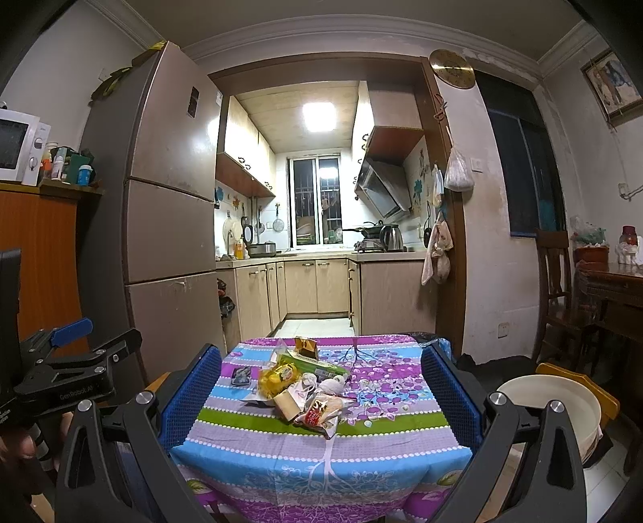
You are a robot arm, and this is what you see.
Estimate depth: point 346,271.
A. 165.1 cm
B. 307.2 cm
B. 307.2 cm
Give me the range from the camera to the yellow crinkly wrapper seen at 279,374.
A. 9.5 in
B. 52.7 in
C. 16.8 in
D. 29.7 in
C. 16.8 in
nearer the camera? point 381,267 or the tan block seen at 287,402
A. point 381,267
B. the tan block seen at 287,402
B. the tan block seen at 287,402
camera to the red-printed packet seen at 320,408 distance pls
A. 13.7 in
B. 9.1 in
A. 13.7 in
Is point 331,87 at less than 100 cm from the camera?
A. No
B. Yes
A. No
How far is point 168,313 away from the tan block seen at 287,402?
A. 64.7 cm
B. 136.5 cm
A. 64.7 cm
